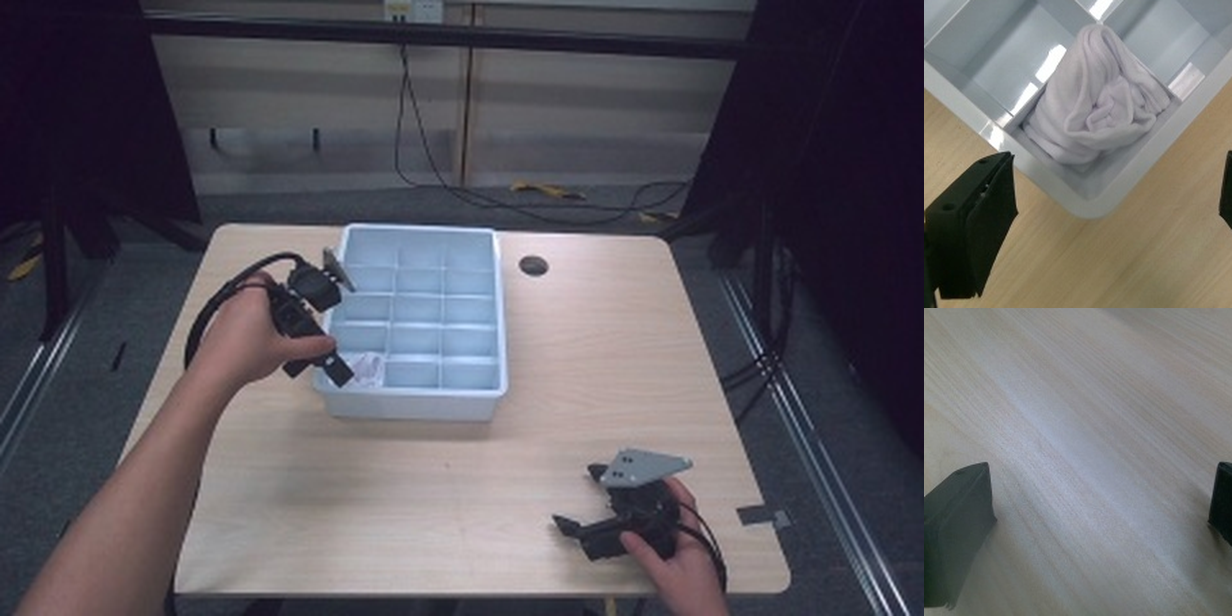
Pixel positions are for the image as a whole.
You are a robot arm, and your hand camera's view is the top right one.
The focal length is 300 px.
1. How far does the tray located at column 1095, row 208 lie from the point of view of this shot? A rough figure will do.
approx. 14 cm
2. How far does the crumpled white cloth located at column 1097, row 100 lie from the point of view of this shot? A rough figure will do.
approx. 16 cm
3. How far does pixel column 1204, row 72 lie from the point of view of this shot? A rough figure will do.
approx. 15 cm
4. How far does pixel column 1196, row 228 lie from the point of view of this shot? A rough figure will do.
approx. 22 cm
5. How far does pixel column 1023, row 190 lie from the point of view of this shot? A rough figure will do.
approx. 22 cm
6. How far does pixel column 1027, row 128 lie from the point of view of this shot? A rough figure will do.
approx. 18 cm
